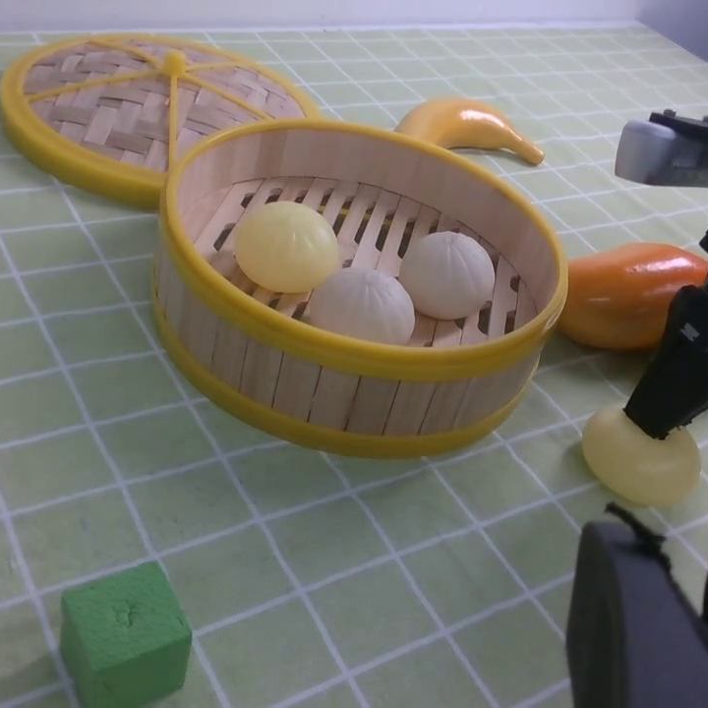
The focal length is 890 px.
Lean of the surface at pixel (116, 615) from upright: 89°
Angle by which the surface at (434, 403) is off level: 89°
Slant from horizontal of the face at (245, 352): 88°
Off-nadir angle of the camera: 52°
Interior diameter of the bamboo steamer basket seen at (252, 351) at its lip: 8.5 inches
